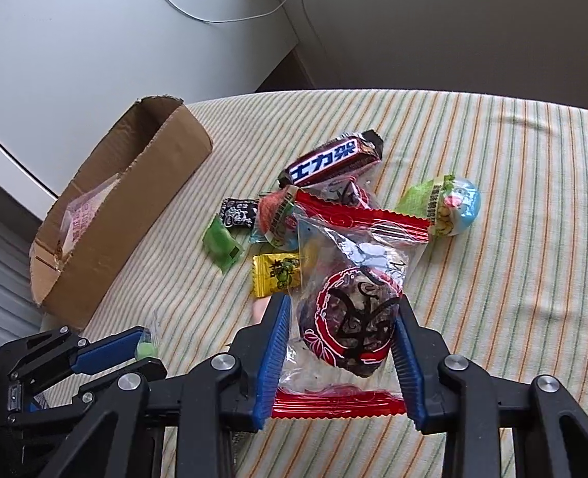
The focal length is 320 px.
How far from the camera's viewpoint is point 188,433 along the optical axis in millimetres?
55

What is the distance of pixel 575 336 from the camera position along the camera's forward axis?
106 millimetres

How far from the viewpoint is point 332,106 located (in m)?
0.271

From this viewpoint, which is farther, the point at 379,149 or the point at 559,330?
the point at 379,149

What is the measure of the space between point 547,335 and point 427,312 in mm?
67

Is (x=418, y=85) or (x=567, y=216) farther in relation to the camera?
(x=418, y=85)

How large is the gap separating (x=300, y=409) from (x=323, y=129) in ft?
0.725

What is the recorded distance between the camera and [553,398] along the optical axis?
50 millimetres

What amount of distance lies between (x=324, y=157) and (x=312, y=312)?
13.5 cm

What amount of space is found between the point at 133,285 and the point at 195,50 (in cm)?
43.6

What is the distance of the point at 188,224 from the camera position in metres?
0.276

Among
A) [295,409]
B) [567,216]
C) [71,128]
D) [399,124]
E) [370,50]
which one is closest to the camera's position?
[295,409]

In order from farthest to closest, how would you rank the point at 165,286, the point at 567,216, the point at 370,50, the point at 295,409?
the point at 370,50 → the point at 165,286 → the point at 567,216 → the point at 295,409

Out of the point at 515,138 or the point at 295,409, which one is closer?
the point at 295,409

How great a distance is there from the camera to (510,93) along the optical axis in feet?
1.604

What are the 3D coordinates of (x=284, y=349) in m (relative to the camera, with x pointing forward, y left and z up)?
(0.105, 0.004, -0.038)

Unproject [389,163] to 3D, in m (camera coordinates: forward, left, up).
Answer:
(0.210, -0.066, 0.052)

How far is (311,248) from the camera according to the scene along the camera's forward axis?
115 mm

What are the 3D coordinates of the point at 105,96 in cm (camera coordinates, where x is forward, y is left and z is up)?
(38.7, 29.4, 20.7)

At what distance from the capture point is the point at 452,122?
20.3cm

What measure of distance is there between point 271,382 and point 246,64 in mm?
650

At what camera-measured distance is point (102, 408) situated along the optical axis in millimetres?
59
